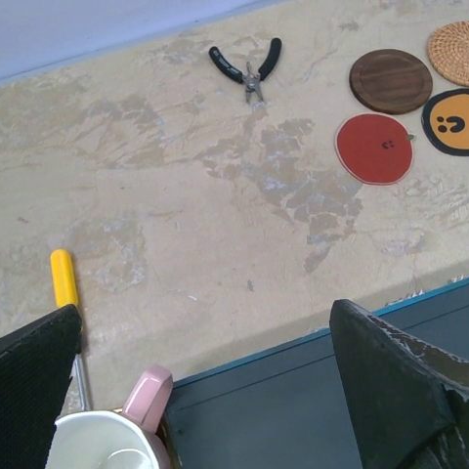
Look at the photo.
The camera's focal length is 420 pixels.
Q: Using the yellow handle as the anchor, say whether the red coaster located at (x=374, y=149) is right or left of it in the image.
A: right
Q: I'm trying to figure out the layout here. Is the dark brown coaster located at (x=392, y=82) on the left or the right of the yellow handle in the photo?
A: right
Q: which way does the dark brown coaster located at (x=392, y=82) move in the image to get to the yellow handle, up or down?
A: down
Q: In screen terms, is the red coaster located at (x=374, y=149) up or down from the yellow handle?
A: up
